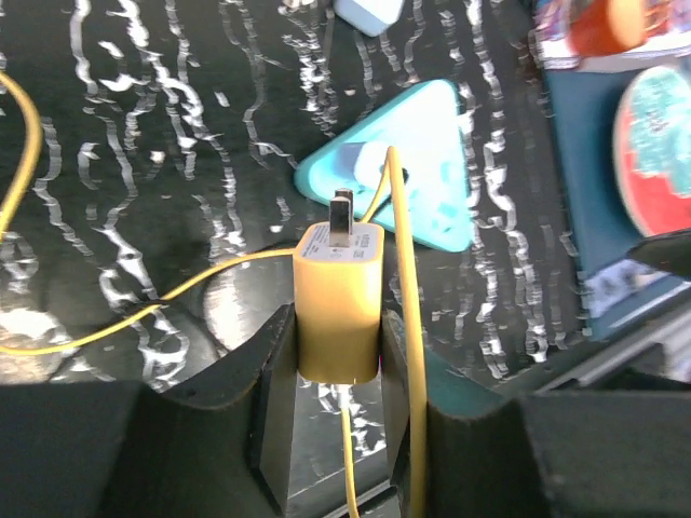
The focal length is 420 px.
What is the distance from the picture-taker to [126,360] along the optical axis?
0.260 m

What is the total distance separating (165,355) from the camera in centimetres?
27.1

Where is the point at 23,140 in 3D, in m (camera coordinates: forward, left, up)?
(0.235, 0.183, 0.069)

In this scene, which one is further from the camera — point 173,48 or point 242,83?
point 242,83

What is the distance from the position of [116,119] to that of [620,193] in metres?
0.533

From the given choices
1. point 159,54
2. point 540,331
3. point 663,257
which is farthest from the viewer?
point 540,331

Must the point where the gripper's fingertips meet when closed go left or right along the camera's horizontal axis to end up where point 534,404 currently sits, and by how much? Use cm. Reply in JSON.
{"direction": "right", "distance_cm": 2.0}

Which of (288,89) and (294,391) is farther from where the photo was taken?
(288,89)

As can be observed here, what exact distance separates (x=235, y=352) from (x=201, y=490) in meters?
0.046

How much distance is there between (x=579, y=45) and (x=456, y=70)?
173 millimetres

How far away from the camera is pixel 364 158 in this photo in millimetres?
252

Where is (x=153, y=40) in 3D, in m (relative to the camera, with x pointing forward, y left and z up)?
(0.267, 0.124, 0.143)

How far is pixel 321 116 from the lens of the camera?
1.057 ft

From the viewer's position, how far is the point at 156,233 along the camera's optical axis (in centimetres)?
26.8

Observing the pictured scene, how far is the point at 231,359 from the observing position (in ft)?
0.312

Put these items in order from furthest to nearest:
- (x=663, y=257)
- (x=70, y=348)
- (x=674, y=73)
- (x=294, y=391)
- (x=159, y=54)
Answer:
(x=674, y=73) > (x=159, y=54) > (x=70, y=348) > (x=663, y=257) > (x=294, y=391)

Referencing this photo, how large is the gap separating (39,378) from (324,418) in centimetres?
18.8

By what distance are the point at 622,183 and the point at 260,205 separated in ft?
1.333

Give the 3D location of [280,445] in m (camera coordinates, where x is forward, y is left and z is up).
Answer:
(0.106, 0.017, -0.046)

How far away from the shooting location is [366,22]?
0.325 metres

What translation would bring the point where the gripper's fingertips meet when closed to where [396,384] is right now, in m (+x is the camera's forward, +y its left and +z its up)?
(-0.038, -0.015, -0.013)

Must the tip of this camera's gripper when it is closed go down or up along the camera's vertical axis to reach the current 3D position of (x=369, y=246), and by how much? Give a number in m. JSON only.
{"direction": "up", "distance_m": 0.024}

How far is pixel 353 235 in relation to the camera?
13.6cm

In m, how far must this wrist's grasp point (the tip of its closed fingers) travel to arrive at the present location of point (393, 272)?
0.209

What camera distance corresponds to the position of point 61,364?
0.800 feet

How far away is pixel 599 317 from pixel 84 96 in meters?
0.530

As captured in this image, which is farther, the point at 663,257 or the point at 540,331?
the point at 540,331
